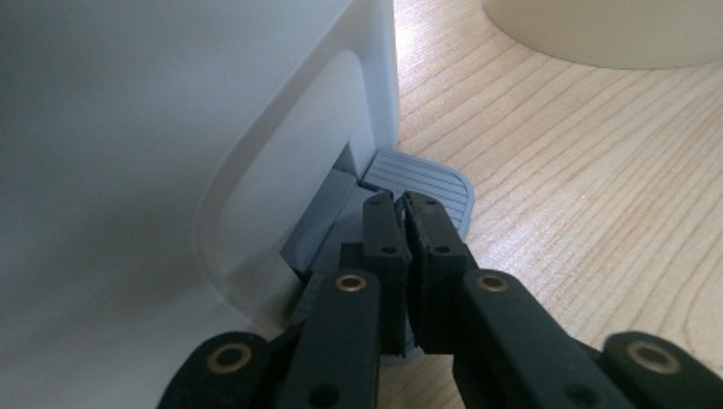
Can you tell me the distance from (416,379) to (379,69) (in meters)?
0.091

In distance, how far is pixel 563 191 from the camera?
13.1 centimetres

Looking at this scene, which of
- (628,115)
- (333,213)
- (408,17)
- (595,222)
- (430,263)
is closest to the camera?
(430,263)

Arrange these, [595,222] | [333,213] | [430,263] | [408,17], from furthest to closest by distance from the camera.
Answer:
[408,17] > [595,222] > [333,213] > [430,263]

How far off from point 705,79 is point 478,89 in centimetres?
8.7

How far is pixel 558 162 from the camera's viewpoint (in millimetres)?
137

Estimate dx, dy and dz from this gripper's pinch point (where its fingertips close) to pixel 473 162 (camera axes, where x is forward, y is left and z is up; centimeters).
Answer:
(2.9, -3.3, 2.4)

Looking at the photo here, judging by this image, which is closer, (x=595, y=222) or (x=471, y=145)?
(x=595, y=222)

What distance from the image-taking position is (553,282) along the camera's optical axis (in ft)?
0.380

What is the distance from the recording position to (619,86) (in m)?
0.152

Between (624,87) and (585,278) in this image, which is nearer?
(585,278)

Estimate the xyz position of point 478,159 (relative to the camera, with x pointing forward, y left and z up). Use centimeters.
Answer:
(14.3, -4.5, 1.8)

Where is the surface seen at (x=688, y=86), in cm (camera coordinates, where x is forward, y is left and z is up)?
(14.7, -13.0, 4.7)

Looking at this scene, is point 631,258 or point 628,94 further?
point 628,94

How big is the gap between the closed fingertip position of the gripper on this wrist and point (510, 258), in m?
0.042

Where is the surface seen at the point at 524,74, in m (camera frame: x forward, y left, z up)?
(0.163, -0.072, 0.058)

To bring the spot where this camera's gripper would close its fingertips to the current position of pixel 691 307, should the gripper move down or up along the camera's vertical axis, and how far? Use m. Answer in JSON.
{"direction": "down", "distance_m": 0.022}

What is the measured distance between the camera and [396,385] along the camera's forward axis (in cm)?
10.8

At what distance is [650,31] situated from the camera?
142 millimetres

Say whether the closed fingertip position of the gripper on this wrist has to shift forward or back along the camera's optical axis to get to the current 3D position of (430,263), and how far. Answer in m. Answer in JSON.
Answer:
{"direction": "back", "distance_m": 0.039}

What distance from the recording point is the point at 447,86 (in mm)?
165

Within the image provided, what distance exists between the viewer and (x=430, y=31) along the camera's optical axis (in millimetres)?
187

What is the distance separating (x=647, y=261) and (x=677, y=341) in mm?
24

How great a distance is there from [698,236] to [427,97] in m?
0.107

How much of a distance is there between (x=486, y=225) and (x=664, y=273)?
5.3 cm

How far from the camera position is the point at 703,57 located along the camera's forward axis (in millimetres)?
148

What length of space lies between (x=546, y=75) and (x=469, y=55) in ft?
0.116
